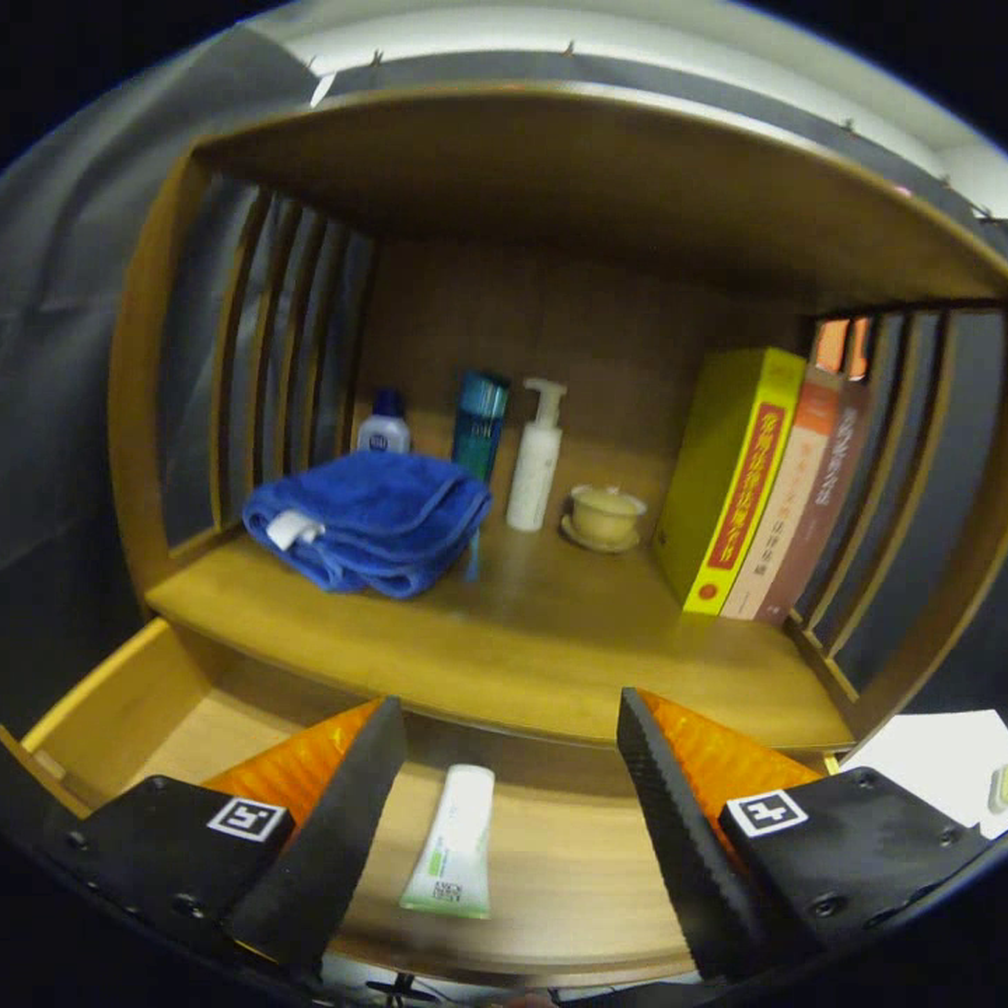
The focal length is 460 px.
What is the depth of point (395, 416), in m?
0.56
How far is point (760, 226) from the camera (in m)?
0.26
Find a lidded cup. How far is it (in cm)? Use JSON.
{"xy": [606, 515], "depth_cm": 49.8}
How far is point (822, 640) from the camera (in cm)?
33.8
